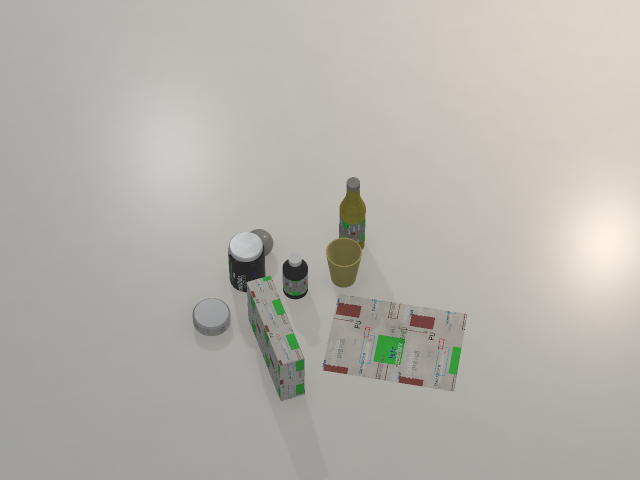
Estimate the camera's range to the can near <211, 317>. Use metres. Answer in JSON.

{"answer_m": 4.31}

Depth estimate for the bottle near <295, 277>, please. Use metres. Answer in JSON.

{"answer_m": 4.31}

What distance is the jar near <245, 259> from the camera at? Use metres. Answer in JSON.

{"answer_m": 4.29}

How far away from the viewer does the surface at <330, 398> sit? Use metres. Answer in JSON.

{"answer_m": 4.22}

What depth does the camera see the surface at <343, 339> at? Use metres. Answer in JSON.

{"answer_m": 4.32}

